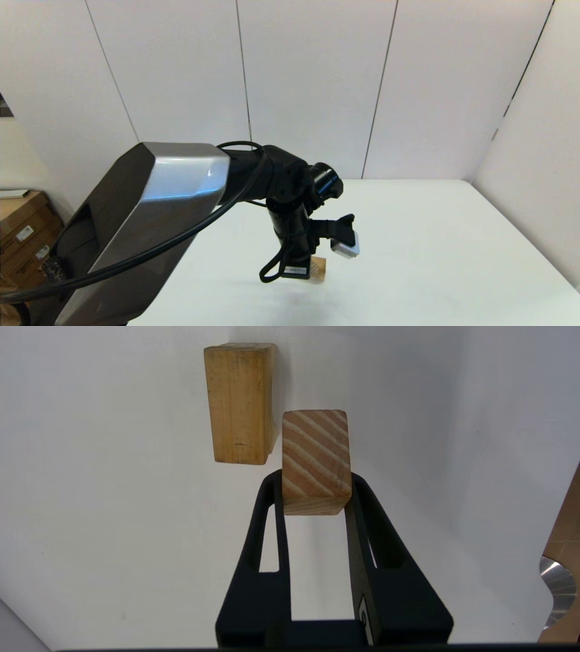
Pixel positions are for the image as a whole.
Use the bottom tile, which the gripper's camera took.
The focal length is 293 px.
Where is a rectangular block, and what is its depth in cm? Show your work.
Position in the image: (317, 459)
Endpoints: (317, 409), (317, 514)
Apparent size = 514 − 409 = 105 px
True size ≈ 4.2 cm
Distance = focal length × true size ÷ apparent size = 293 × 4.2 ÷ 105 = 11.7 cm
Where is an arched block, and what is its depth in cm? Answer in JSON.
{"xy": [237, 403], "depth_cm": 14.5}
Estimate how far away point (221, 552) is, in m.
0.27
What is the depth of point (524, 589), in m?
0.25
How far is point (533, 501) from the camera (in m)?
0.20
